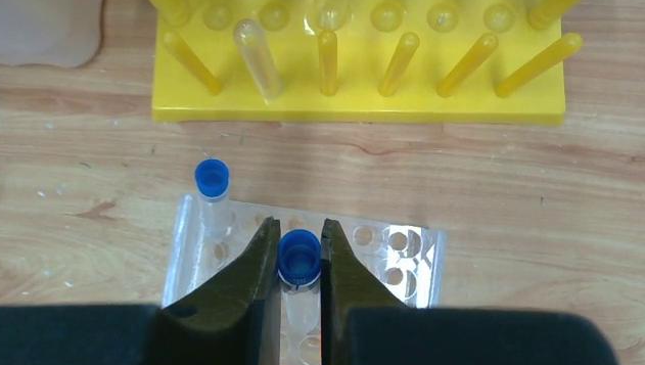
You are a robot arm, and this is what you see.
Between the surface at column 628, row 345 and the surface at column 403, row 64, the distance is 19.9 centimeters.
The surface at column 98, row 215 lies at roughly 25.2 centimeters from the camera.
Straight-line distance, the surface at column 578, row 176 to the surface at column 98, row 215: 27.5 centimeters.
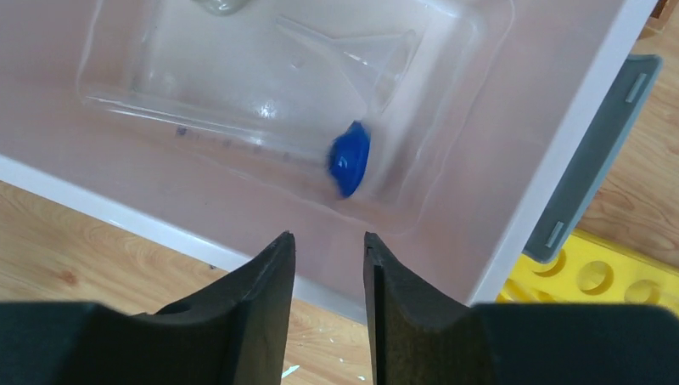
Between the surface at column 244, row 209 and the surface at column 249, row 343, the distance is 12.9 centimeters.
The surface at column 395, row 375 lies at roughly 6.9 centimeters from the camera.
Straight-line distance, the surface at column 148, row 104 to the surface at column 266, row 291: 24.8 centimeters.
